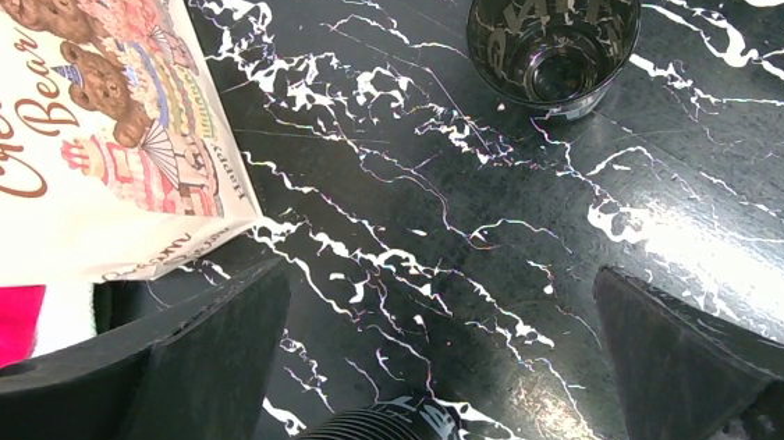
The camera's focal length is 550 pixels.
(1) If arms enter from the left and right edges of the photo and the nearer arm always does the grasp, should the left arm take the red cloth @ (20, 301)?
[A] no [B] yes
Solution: B
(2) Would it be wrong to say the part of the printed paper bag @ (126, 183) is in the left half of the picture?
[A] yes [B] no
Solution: B
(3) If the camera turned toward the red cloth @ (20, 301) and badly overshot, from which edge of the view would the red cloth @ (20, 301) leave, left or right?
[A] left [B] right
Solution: B
